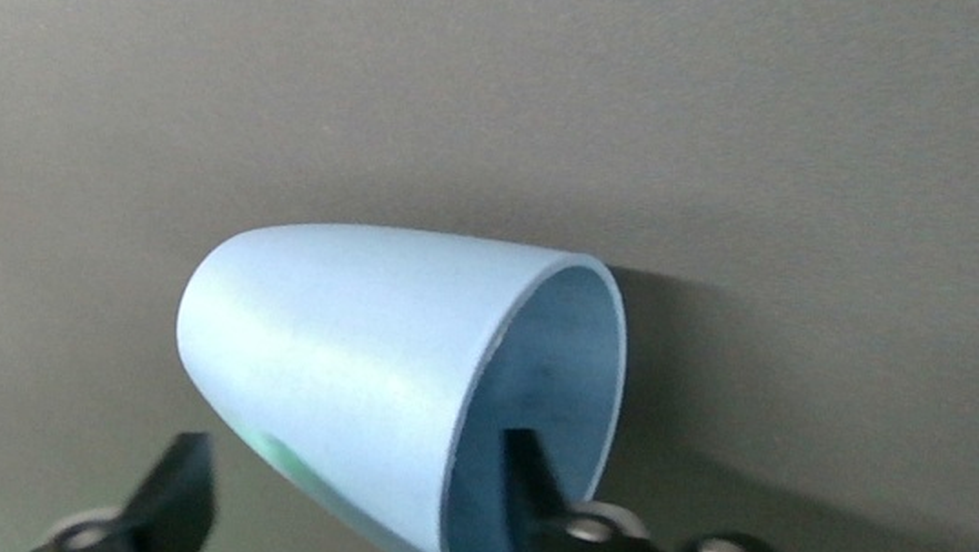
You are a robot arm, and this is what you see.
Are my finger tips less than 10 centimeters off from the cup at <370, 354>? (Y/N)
Y.
